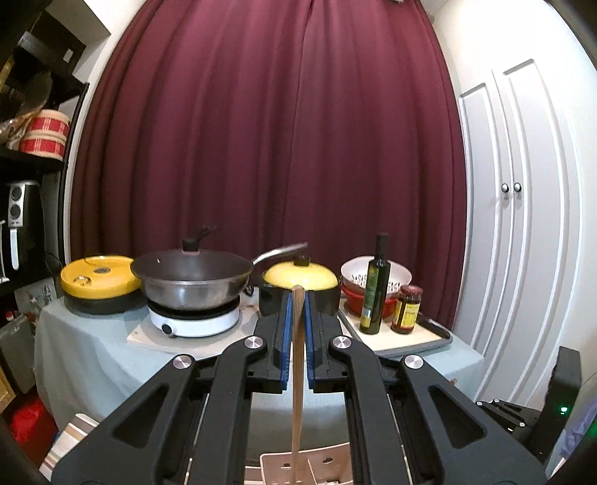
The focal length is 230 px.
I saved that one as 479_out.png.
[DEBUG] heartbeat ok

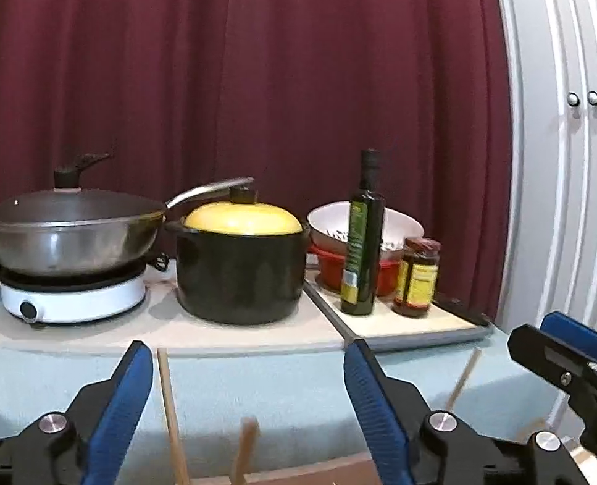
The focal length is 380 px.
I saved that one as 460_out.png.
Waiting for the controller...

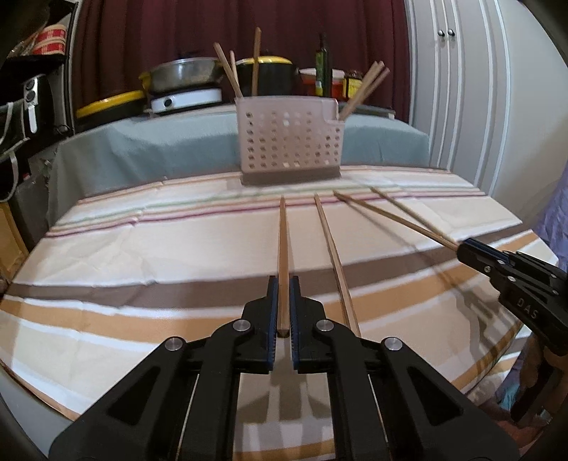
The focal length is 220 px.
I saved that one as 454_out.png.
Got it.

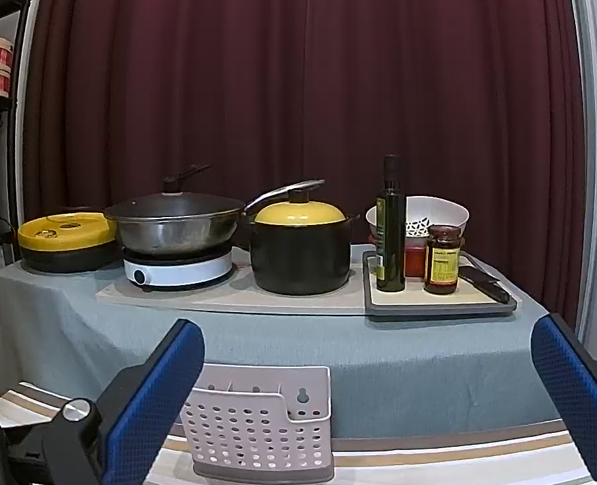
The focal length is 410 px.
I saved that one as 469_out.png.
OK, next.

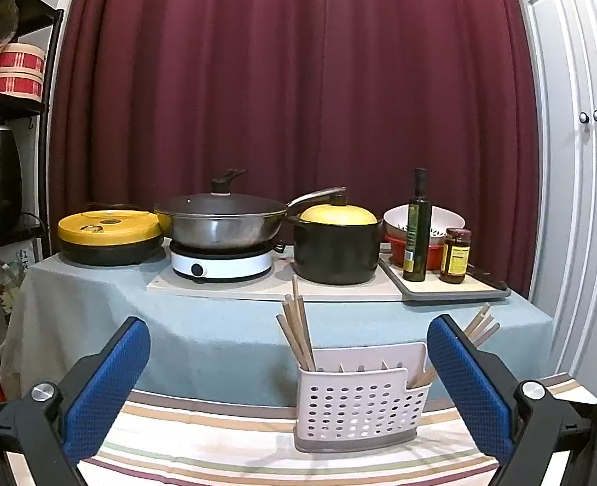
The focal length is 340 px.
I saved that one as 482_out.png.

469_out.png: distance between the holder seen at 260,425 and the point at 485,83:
1032 mm
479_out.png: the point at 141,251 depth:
807 mm
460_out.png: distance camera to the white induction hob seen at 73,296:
453 mm
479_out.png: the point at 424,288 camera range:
880 mm
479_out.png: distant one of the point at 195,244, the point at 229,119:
the point at 229,119
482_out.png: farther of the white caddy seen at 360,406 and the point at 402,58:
the point at 402,58
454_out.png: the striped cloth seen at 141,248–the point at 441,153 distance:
1193 mm
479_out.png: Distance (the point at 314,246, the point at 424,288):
521 mm
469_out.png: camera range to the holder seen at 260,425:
445 mm
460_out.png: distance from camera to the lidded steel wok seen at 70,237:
428 mm
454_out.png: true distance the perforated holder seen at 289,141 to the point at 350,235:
191 mm
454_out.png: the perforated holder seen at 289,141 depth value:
339 mm
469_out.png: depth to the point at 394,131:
1088 mm
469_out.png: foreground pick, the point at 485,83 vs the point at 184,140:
the point at 485,83
